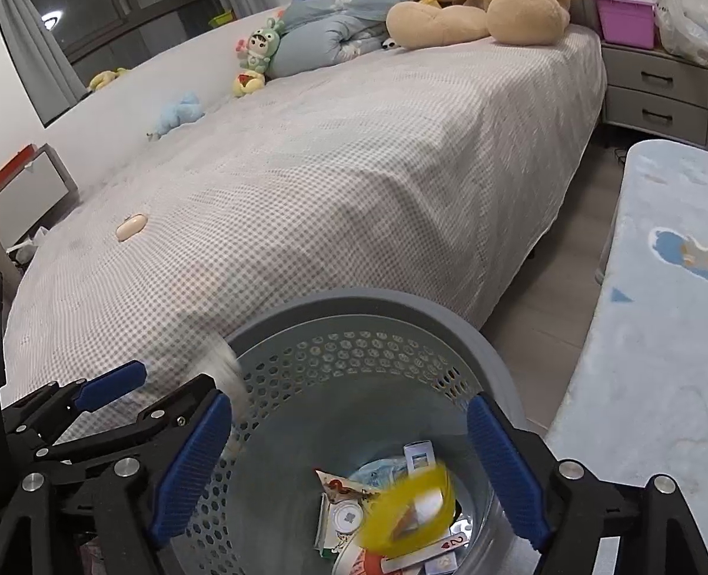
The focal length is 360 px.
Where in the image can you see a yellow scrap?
(412,512)

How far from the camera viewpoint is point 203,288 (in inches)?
11.41

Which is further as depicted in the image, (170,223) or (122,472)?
(170,223)

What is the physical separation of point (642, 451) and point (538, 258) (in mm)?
796

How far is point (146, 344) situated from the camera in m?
0.262

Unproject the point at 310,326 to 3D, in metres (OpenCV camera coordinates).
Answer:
(-0.036, 0.032, 0.300)

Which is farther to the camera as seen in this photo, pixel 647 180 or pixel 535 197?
pixel 535 197

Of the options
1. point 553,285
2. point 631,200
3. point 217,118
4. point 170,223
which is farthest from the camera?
point 217,118

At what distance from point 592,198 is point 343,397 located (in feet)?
3.458

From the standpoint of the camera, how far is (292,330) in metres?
0.301

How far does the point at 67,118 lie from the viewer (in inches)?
41.84

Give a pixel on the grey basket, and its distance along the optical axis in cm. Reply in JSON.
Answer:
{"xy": [491, 371], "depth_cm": 18.7}

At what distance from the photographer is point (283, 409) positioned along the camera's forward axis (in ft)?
1.100

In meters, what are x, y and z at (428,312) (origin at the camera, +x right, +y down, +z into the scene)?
(0.049, 0.016, 0.235)

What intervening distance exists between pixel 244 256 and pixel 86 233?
51.6 cm

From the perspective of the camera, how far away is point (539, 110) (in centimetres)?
57.9

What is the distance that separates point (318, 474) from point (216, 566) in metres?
0.191

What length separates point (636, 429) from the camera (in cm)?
14.6

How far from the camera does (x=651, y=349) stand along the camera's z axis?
0.174 meters
